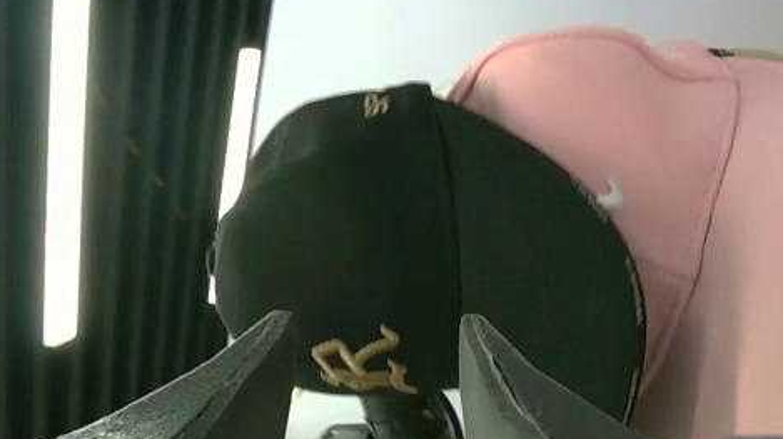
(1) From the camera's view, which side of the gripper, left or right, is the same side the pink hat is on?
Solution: Right.
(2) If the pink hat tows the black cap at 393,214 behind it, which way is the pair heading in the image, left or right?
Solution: Right.
